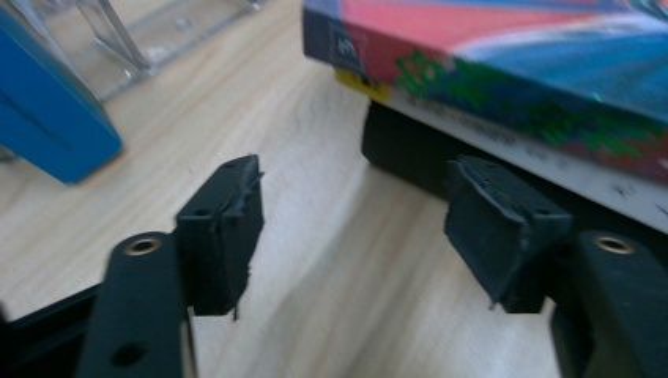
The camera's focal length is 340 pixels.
Compute the depth of pixel (405, 133) in camera coordinates. Answer in a sentence.

The distance from the camera to pixel (405, 133) is 11.8 centimetres.

Compute the depth of pixel (248, 151) in camera coordinates. Answer in a sentence.

The distance from the camera to pixel (248, 151) is 15.5 centimetres.

Compute the depth of pixel (437, 178) in camera coordinates. Answer in a sentence.

The distance from the camera to pixel (437, 178) is 12.6 centimetres.

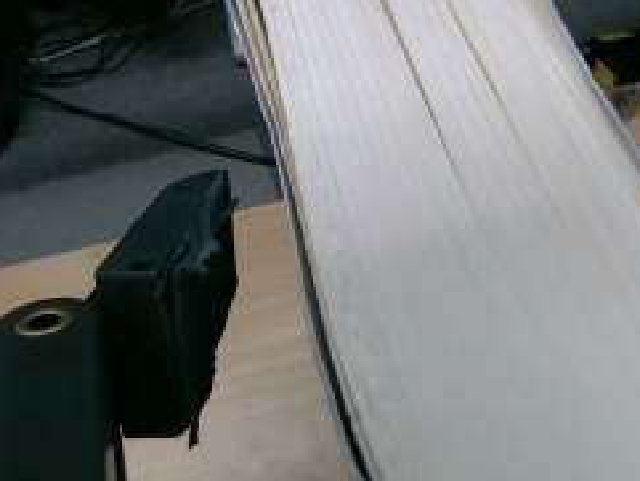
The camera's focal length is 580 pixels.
Compute the depth of pixel (168, 322) in camera coordinates. Answer in a sentence.

The distance from the camera to pixel (168, 322) is 8.0 centimetres.

Compute the depth of pixel (147, 195) in camera coordinates. Answer in a sentence.

The distance from the camera to pixel (147, 195) is 133.1 centimetres.

Compute the depth of pixel (118, 120) in camera coordinates. Answer in a sentence.

The distance from the camera to pixel (118, 120) is 148.9 centimetres.

